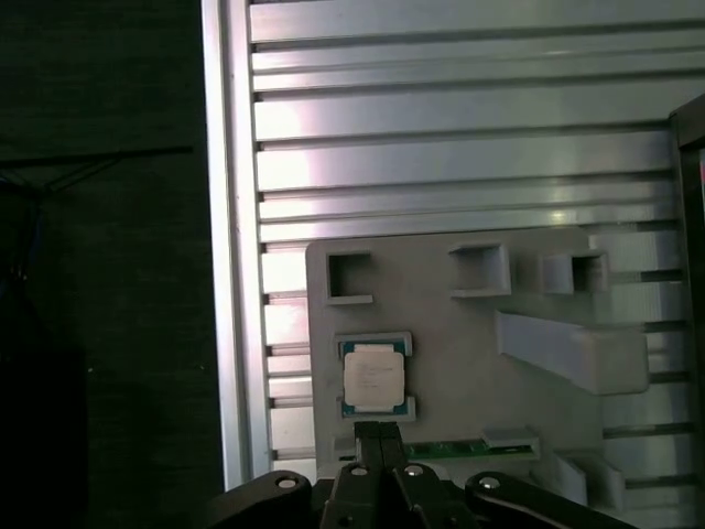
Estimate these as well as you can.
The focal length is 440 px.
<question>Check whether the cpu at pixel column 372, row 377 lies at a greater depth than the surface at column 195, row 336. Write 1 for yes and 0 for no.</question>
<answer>0</answer>
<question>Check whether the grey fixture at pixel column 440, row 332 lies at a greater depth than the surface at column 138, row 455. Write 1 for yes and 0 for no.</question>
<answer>0</answer>
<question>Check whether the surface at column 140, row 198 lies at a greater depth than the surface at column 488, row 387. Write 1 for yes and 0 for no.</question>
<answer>1</answer>
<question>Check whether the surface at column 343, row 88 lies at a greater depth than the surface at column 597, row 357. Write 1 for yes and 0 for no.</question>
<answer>1</answer>
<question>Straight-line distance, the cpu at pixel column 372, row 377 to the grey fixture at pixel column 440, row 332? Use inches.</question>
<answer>approx. 2.4 inches</answer>
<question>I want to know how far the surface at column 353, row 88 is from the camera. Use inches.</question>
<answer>approx. 13.6 inches</answer>
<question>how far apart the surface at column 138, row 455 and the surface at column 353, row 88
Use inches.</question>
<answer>approx. 46.7 inches</answer>
